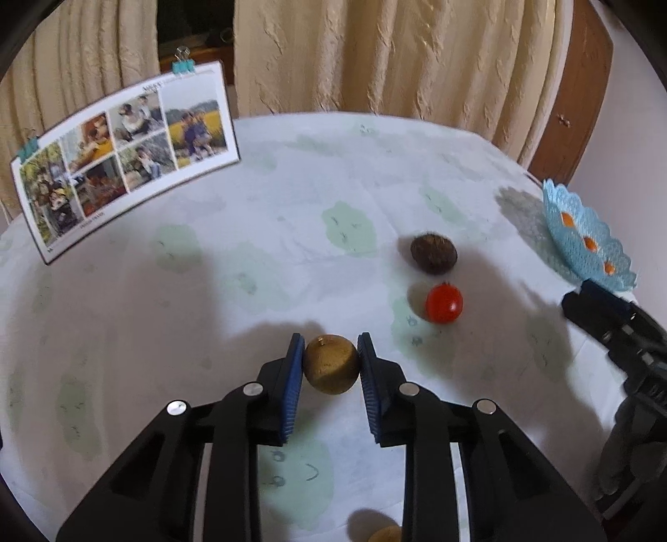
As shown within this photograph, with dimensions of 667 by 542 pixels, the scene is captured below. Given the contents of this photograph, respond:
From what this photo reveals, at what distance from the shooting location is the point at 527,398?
13.0 centimetres

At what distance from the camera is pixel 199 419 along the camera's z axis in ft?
0.21

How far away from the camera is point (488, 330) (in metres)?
0.17

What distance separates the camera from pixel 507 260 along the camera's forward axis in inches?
8.62

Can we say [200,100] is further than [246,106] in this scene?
No

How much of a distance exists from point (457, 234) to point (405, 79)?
1.977 feet

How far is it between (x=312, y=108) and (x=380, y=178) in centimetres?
37.1

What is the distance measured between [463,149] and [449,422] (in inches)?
20.31

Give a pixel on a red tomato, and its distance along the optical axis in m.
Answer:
(444, 303), 0.158 m

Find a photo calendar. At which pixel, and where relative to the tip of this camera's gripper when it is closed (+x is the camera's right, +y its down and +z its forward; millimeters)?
(125, 154), offset (-228, -168, 63)

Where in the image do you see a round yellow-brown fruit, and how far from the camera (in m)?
(330,369), 0.103 m

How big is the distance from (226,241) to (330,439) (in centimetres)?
16.7

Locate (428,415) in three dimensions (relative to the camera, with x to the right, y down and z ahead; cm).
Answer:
(2.9, 4.1, 6.3)

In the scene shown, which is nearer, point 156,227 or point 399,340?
point 399,340

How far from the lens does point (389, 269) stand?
0.20m

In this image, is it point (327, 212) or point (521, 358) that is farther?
point (327, 212)

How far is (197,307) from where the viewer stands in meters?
0.16

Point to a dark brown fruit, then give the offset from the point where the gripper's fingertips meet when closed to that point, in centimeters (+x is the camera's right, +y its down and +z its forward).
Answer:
[434, 253], offset (8.0, -5.1, 5.7)

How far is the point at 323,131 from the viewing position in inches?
14.50

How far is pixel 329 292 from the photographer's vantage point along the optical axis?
0.18 meters

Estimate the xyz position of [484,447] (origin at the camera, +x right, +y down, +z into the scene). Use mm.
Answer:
(40, 45, 47)
